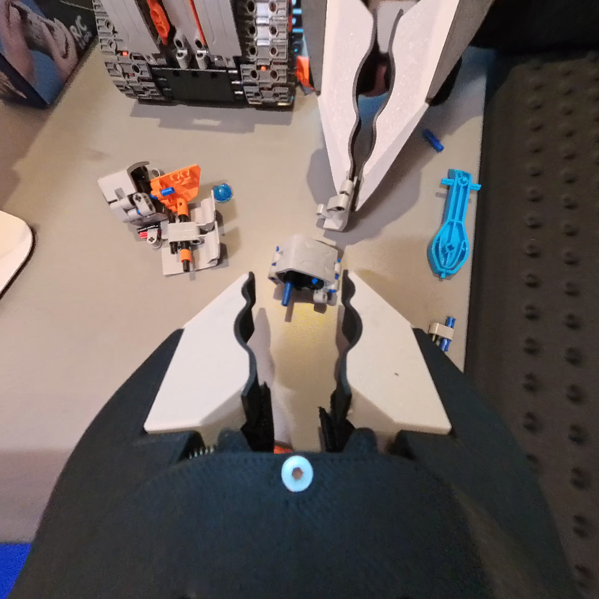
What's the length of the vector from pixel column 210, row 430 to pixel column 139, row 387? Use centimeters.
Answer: Straight line: 2.5 cm.
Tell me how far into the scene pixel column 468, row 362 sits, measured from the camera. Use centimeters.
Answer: Roughly 16.6 cm from the viewpoint.
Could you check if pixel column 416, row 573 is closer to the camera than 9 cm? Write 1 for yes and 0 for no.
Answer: 1
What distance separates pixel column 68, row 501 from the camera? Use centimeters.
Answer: 4.9 cm from the camera.
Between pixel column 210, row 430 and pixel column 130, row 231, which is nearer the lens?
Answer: Pixel column 210, row 430 is closer to the camera.
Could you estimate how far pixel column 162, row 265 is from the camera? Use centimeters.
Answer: Its depth is about 19.8 cm.
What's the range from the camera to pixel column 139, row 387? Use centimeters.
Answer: Around 7.0 cm.
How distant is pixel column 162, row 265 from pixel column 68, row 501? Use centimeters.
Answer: About 17.5 cm.
